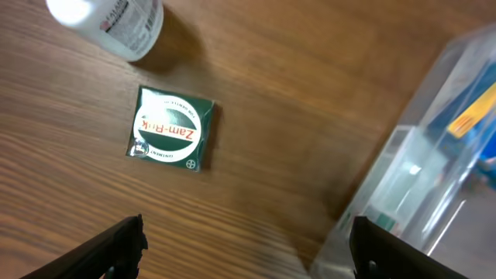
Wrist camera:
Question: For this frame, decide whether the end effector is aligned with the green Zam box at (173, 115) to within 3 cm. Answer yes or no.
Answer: no

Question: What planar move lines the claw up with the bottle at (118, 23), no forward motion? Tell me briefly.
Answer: It needs 8.2 cm left and 6.9 cm up.

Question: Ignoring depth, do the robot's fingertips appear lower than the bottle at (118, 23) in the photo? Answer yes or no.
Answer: Yes.

